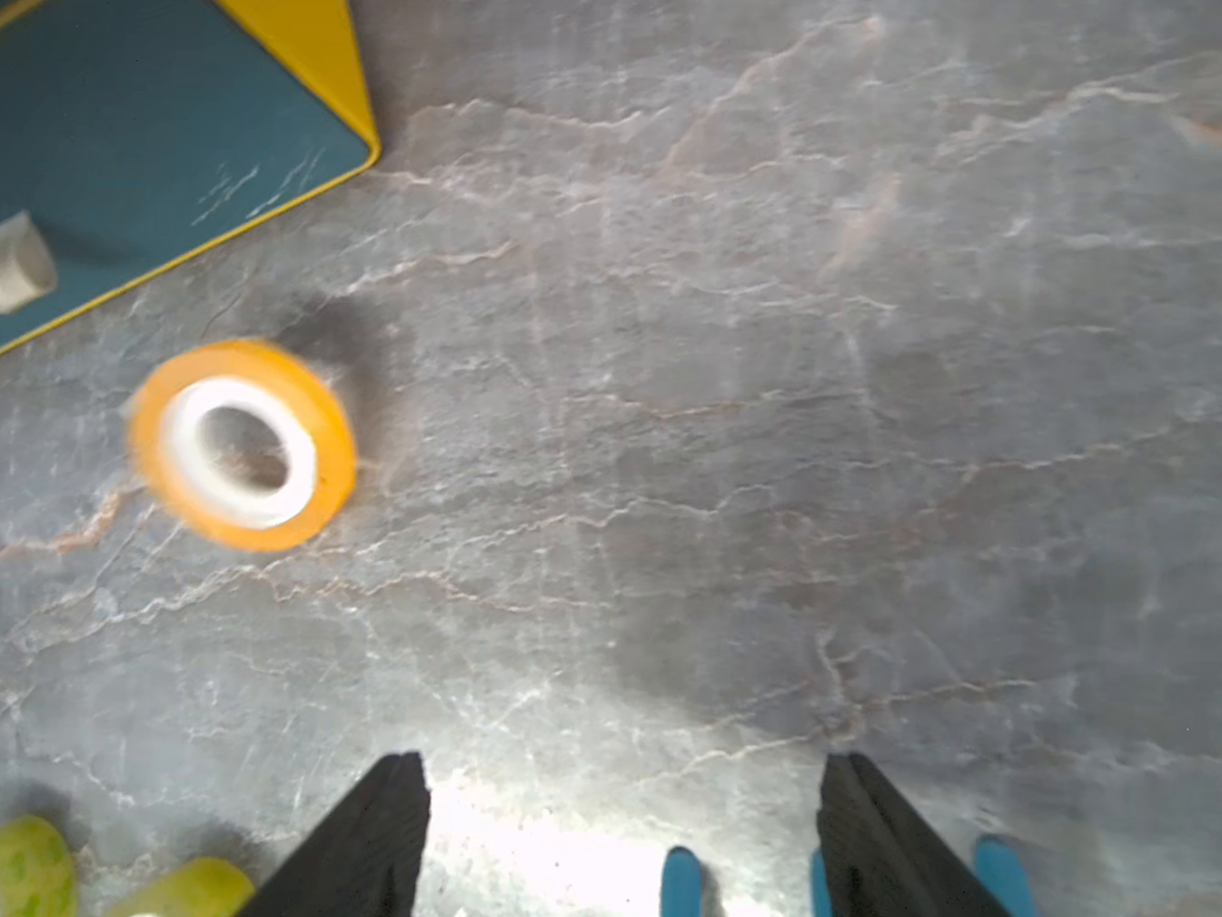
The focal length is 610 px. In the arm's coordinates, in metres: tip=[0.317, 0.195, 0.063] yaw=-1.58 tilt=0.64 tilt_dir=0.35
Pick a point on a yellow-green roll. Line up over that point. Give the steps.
Yellow-green roll: pixel (14, 913)
Where the gripper would land: (674, 707)
Offset right in the image ≈ -0.186 m
Offset up in the image ≈ -0.063 m
Image right, in the arm's axes = (cos(yaw), sin(yaw)) = (cos(-1.58), sin(-1.58)) = (-0.009, -1.000)
Image up, in the arm's axes = (-sin(yaw), cos(yaw)) = (1.000, -0.009)
Move = offset right × image right + offset up × image up = -0.186 × (-0.009, -1.000) + (-0.063) × (1.000, -0.009) = (-0.061, 0.187) m
Goal = tip + move = (0.317, 0.195) + (-0.061, 0.187) = (0.256, 0.382) m
Distance to move = √((-0.061)² + 0.187²) = 0.197 m
Lined up to begin with (within 0.02 m)? 0.197 ≥ 0.02, so no
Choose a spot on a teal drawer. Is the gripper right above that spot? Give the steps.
Teal drawer: pixel (124, 118)
Where the gripper would land: (674, 707)
Offset right in the image ≈ -0.120 m
Offset up in the image ≈ 0.127 m
Image right, in the arm's axes = (cos(yaw), sin(yaw)) = (cos(-1.58), sin(-1.58)) = (-0.009, -1.000)
Image up, in the arm's axes = (-sin(yaw), cos(yaw)) = (1.000, -0.009)
Move = offset right × image right + offset up × image up = -0.120 × (-0.009, -1.000) + 0.127 × (1.000, -0.009) = (0.128, 0.119) m
Goal = tip + move = (0.317, 0.195) + (0.128, 0.119) = (0.445, 0.314) m
Distance to move = √(0.128² + 0.119²) = 0.175 m
Lined up (within 0.02 m)? 0.175 ≥ 0.02, so no
